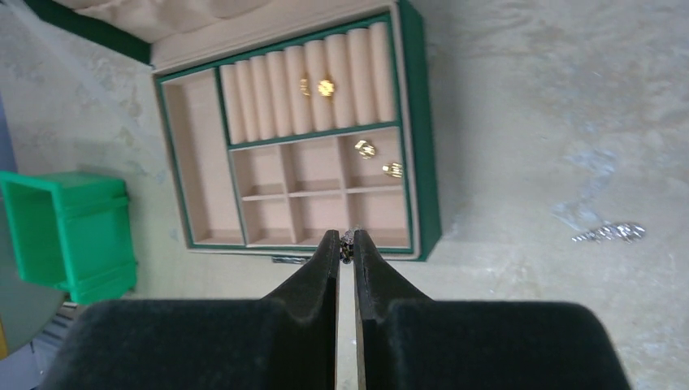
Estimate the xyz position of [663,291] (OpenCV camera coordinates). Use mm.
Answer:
(210, 61, 235)

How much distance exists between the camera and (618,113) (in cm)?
22.5

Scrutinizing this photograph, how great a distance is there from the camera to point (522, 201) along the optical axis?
259 mm

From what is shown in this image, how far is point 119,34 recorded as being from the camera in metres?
0.273

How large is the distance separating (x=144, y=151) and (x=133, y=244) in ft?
0.436

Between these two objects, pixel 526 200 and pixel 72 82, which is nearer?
pixel 526 200

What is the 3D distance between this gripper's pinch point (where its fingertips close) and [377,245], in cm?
10.5

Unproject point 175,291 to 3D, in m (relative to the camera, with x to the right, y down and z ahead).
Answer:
(-0.223, 0.115, 0.447)

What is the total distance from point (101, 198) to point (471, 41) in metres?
0.430

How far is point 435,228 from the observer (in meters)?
0.269

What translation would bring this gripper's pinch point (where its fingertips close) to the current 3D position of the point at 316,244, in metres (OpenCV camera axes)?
(-0.025, 0.018, 0.124)

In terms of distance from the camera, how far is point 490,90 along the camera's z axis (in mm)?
253

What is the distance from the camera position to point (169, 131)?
12.27 inches

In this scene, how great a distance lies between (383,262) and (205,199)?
27.1 cm

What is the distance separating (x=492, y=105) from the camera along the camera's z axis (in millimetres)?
254

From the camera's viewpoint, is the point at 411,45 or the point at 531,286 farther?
the point at 531,286

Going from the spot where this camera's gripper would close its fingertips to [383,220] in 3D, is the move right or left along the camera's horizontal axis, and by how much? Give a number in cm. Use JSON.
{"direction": "right", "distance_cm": 2.6}

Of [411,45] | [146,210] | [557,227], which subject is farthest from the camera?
[146,210]

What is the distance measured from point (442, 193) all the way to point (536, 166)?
0.230ft

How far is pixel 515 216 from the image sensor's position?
26.3cm

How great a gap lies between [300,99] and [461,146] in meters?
0.126

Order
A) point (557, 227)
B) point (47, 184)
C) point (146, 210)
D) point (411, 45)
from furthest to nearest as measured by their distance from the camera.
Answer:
point (146, 210), point (47, 184), point (557, 227), point (411, 45)

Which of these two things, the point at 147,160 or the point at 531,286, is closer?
the point at 531,286

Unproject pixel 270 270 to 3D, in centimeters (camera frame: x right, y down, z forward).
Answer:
(-8.6, 7.4, 37.4)

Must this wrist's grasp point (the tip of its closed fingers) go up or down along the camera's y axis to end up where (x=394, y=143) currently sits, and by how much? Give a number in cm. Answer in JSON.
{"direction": "up", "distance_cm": 5.4}

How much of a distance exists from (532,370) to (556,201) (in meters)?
0.256

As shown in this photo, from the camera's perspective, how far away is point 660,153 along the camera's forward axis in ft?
0.723
